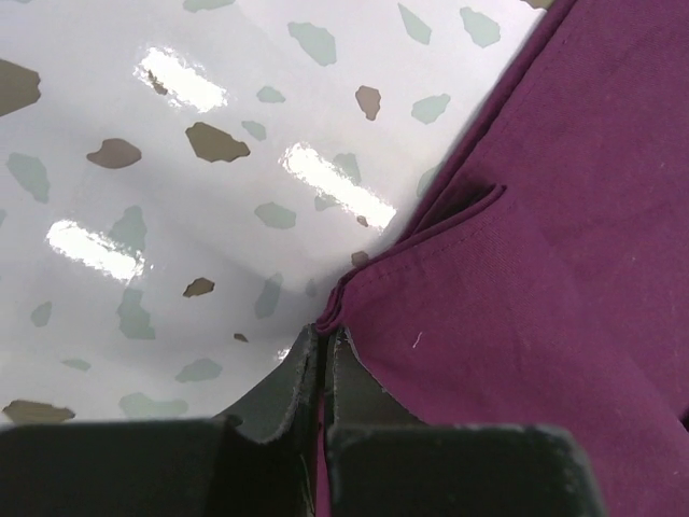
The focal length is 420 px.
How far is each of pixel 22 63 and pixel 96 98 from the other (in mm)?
19

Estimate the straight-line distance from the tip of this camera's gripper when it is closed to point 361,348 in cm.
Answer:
1.8

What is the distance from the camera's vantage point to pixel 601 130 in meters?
0.16

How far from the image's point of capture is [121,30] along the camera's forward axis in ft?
0.39

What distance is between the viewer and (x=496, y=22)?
5.71 inches

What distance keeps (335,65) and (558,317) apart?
0.424ft

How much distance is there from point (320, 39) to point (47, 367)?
0.14 meters

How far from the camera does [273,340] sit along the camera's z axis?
15.3 cm

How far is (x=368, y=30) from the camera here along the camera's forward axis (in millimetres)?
135

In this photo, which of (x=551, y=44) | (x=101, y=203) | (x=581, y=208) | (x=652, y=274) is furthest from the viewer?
(x=652, y=274)

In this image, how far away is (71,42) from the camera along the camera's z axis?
11.5cm

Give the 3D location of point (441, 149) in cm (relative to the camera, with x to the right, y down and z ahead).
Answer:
(3.3, -4.1, 15.2)

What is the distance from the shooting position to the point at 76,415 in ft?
0.46

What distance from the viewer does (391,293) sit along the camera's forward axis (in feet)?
0.51

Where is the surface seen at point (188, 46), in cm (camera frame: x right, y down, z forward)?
(-4.8, -6.3, 12.3)

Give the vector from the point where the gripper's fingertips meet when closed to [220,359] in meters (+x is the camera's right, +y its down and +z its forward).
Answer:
(-0.039, 0.010, 0.001)

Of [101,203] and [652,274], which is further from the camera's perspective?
[652,274]

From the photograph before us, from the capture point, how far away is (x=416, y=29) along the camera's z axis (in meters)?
0.14

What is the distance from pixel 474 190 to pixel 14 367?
6.55 inches

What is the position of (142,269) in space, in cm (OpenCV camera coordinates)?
(-6.8, 0.3, 13.5)

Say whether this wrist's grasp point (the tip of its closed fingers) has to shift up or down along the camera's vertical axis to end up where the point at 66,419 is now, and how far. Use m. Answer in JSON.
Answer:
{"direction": "down", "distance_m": 0.029}

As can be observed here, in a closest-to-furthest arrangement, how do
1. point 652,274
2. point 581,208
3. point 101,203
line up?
point 101,203, point 581,208, point 652,274

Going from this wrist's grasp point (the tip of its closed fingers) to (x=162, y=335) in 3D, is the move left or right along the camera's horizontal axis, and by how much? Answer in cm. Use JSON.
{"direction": "left", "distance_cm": 5.6}

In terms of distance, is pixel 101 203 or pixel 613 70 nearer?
pixel 101 203

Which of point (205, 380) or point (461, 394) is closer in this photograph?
point (205, 380)

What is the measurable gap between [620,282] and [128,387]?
20.7 cm

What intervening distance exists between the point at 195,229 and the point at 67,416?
0.254 ft
